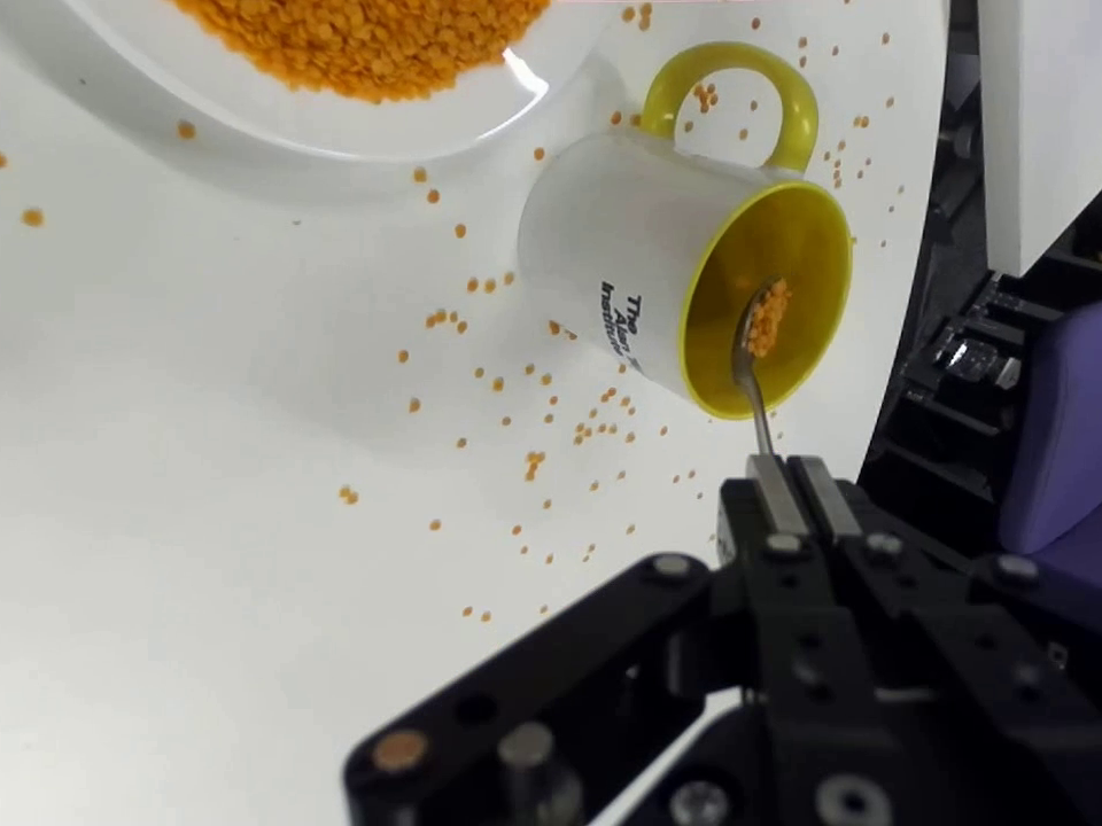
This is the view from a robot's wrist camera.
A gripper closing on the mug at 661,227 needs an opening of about 11.1 cm.
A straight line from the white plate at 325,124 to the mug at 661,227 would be 10.1 cm long.
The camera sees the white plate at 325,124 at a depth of 22.3 cm.
